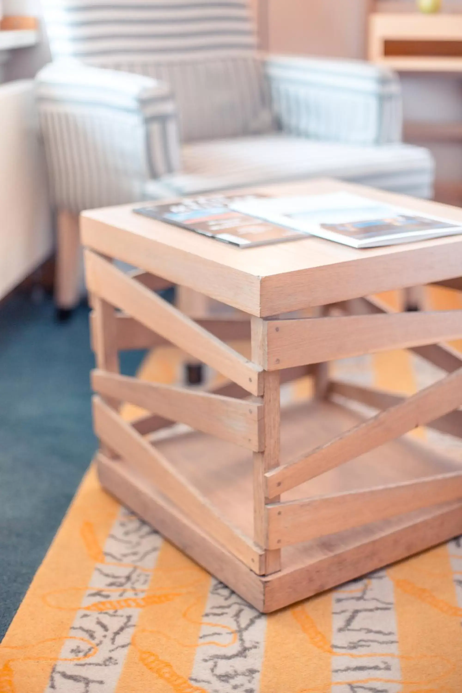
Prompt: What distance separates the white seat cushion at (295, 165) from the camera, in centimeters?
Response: The white seat cushion at (295, 165) sits about 224.5 centimeters away.

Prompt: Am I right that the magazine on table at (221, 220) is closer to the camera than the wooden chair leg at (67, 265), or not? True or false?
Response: true

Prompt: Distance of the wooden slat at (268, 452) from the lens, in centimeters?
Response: The camera is 160.8 centimeters from the wooden slat at (268, 452).

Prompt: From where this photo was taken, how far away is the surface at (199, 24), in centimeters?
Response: It's about 257.5 centimeters away.

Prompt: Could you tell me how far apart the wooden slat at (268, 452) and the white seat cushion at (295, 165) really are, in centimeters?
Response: It's about 78.5 centimeters.

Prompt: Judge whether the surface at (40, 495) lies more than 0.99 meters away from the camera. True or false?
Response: true

